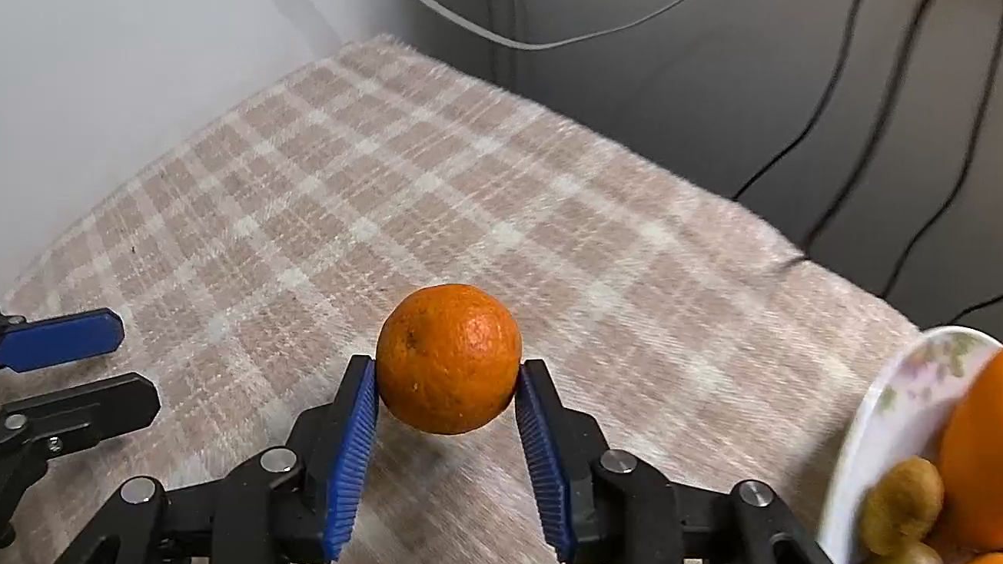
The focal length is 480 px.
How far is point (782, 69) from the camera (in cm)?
23.4
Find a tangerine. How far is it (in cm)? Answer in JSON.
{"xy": [448, 358], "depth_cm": 10.5}
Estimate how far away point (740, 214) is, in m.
0.188
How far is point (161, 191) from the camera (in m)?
0.245
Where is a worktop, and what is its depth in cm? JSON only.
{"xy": [300, 196], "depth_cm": 22.6}
